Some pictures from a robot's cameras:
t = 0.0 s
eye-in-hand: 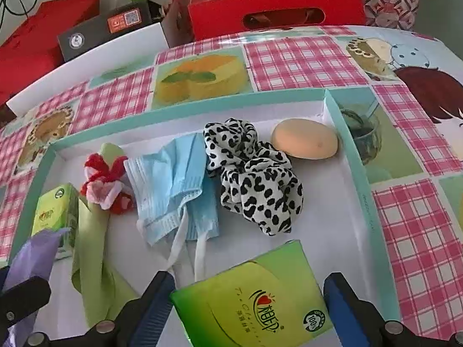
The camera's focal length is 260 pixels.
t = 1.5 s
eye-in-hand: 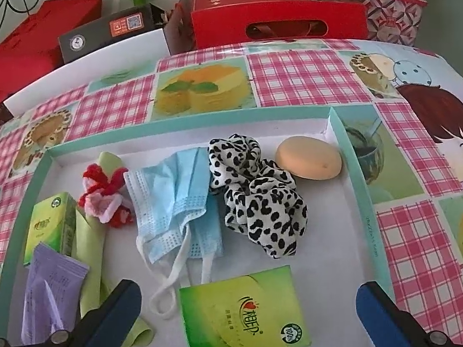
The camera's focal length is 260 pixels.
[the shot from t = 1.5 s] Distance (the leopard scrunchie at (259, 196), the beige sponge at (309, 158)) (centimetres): 5.8
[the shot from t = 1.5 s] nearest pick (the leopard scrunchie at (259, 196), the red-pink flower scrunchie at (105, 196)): leopard scrunchie
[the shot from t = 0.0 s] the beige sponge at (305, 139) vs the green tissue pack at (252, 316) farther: beige sponge
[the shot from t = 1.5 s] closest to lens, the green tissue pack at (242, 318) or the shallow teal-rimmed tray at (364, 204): green tissue pack
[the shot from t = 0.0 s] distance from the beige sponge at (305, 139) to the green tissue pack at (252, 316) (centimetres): 12.1
